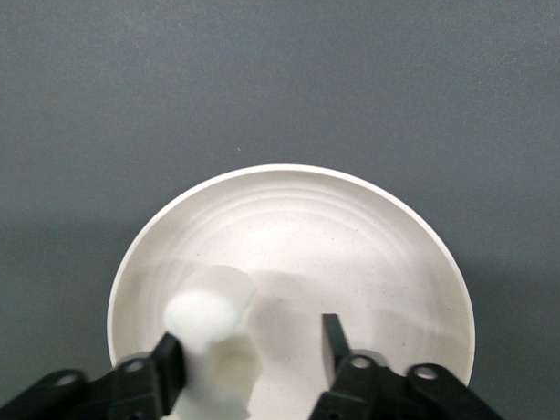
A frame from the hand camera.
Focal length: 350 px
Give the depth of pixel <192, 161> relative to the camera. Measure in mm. Approx. 204 millimeters
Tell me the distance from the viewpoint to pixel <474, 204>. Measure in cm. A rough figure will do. Approx. 19 centimeters
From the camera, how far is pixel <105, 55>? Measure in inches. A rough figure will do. Approx. 8 inches
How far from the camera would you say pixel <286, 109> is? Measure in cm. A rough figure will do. Approx. 19 centimeters
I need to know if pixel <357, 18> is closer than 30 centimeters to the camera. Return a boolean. True
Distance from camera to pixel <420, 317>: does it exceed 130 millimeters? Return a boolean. True
